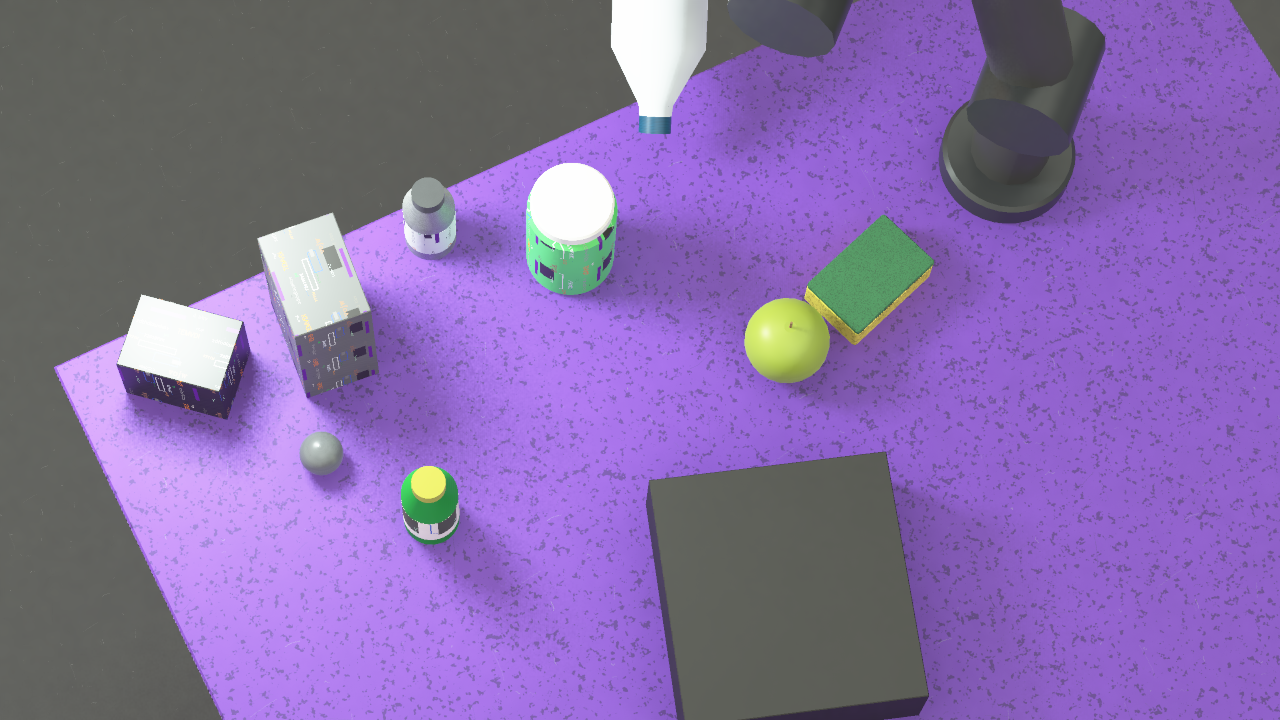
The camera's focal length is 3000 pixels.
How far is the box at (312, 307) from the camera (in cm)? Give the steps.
Physical size: about 8.1 cm
Edges: (278, 320), (362, 289)
Size in the image = sqrt((362 - 278)^2 + (320 - 289)^2) = 90 px
Distance from the camera = focal length * physical size / size in the image = 3000 * 8.1 / 90 = 270.0 cm
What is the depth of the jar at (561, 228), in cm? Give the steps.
Physical size: about 7.9 cm
Edges: (527, 227), (615, 230)
Size in the image = sqrt((615 - 527)^2 + (230 - 227)^2) = 88 px
Distance from the camera = focal length * physical size / size in the image = 3000 * 7.9 / 88 = 269.3 cm
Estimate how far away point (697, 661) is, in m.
2.608
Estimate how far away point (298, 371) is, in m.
2.732
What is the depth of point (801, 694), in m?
2.601
